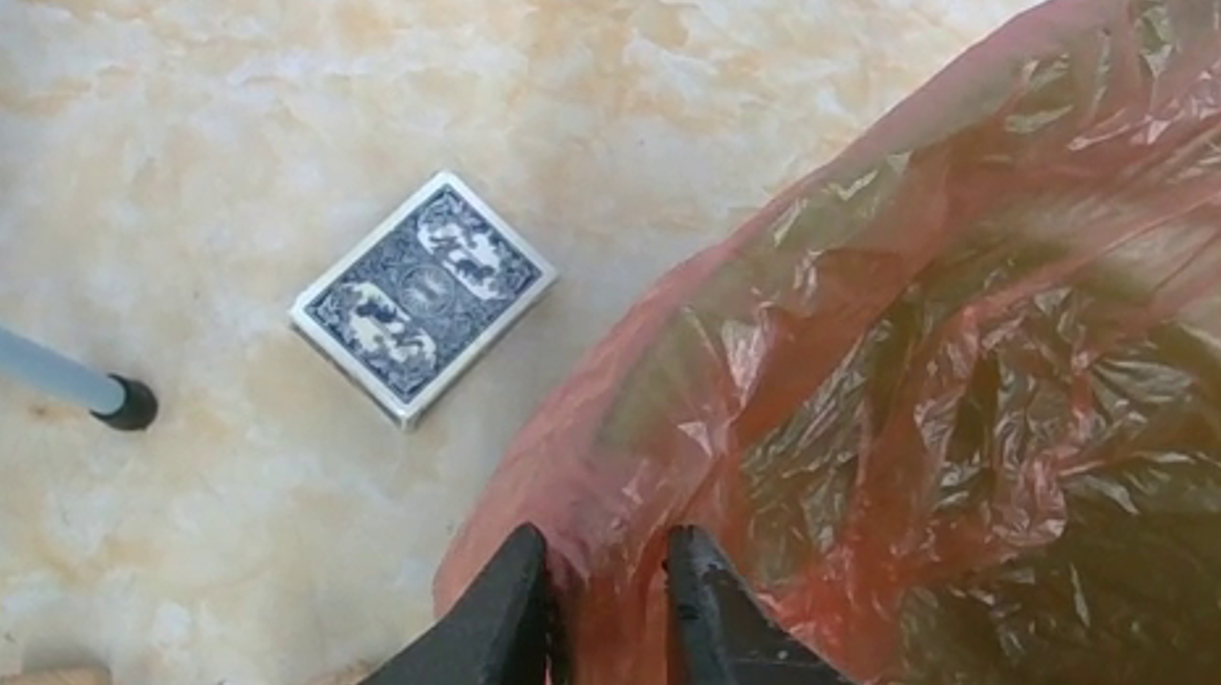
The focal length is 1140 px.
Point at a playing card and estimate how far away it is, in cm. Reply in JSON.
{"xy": [408, 308], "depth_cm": 44.9}
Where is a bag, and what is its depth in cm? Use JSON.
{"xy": [1159, 408], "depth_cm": 27.7}
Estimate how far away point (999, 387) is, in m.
0.275
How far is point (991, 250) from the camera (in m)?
0.247
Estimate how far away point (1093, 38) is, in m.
0.194
